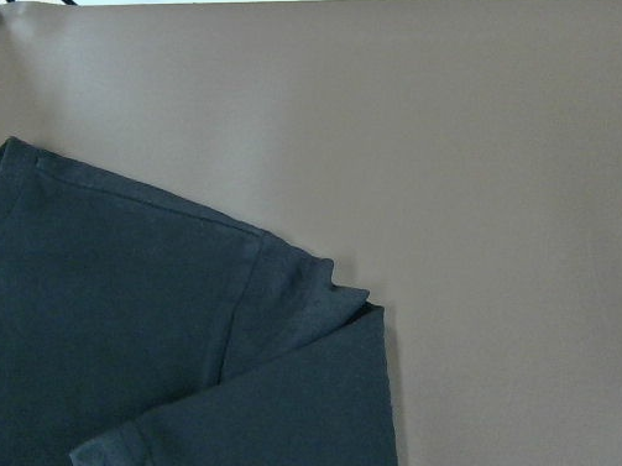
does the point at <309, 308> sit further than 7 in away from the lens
Yes
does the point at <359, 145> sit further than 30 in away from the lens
No
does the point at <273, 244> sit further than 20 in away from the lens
No
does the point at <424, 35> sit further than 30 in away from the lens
No
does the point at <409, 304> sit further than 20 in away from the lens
No
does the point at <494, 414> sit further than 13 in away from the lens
No
